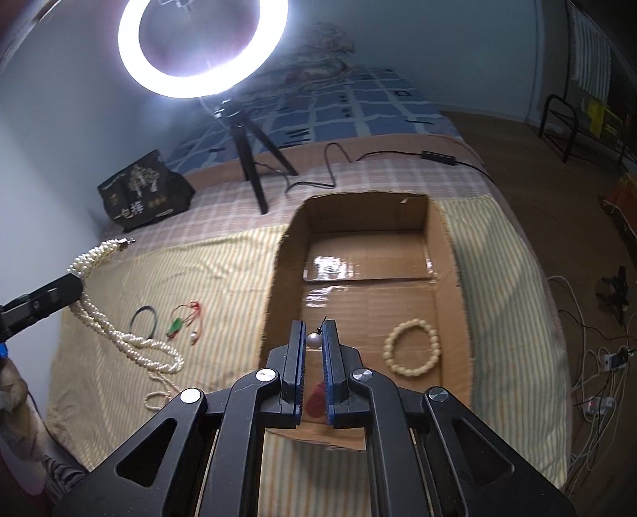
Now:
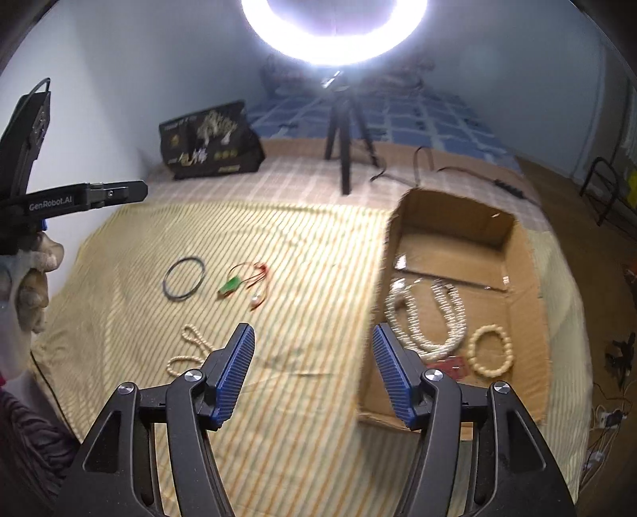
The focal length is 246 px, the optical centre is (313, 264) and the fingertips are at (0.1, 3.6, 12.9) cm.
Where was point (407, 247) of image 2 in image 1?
[316, 257]
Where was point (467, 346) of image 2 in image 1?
[383, 348]
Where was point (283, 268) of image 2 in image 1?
[212, 302]
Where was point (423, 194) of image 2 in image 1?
[319, 201]
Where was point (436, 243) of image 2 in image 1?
[350, 244]
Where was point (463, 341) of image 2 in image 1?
[380, 343]
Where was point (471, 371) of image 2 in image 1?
[390, 372]
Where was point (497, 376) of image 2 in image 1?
[421, 373]
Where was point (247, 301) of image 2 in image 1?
[189, 338]
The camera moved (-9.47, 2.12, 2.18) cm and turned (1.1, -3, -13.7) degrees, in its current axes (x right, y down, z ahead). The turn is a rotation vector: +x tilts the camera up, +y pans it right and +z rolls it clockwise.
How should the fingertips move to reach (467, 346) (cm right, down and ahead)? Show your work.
Same point in image 1: (383, 348)
Lens distortion: too large to triangulate
Depth by eye ≈ 20.4 cm
Right of the camera ≈ 15.8 cm
Down from the camera ≈ 8.4 cm
Offset = (right, down, depth) − fingertips = (15.8, 8.4, 20.4) − (0.1, 3.6, 12.9) = (15.7, 4.8, 7.5) cm
Between the fingers? no
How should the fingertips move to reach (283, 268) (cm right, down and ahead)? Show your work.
Same point in image 1: (212, 302)
Lens distortion: too large to triangulate
Depth by eye ≈ 29.9 cm
Right of the camera = (x − centre x) × depth ÷ focal length = (283 − 313) × 29.9 ÷ 246 = -3.6 cm
Down from the camera = (y − centre y) × depth ÷ focal length = (268 − 264) × 29.9 ÷ 246 = 0.5 cm
Offset = (right, down, depth) − fingertips = (-3.6, 0.5, 29.9) − (0.1, 3.6, 12.9) = (-3.7, -3.1, 17.0) cm
Between the fingers? no
